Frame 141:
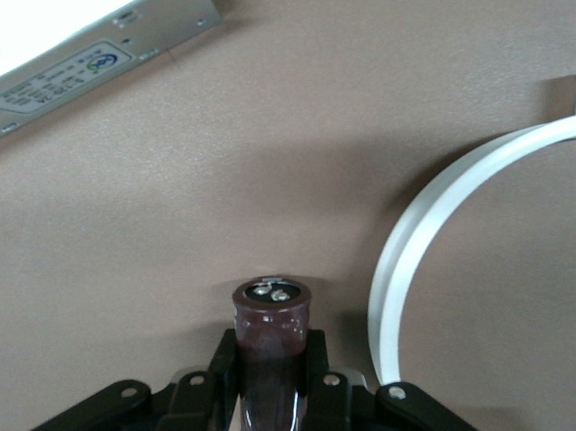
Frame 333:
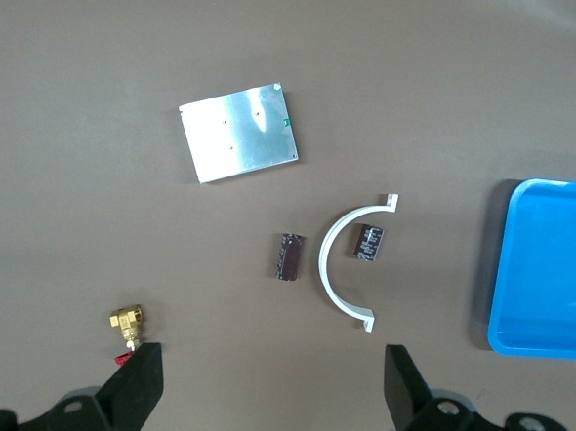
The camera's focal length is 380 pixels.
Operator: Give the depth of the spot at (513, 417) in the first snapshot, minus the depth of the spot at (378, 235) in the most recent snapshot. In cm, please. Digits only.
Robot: -34.8
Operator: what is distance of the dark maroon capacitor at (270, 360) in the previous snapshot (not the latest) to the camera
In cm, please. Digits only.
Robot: 13.5
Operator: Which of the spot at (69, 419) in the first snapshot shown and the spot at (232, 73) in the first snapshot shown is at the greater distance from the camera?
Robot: spot at (232, 73) in the first snapshot shown
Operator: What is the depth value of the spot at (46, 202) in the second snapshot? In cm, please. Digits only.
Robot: 51.0
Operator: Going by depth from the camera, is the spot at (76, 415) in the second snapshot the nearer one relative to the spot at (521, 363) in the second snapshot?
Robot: Yes.
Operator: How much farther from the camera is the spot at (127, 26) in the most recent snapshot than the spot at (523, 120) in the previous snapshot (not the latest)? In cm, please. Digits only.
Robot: 34.4
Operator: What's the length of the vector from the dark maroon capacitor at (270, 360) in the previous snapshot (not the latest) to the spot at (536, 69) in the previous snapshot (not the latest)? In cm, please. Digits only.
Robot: 15.1
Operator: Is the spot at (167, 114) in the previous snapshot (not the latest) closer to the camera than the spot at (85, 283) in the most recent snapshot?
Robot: Yes.
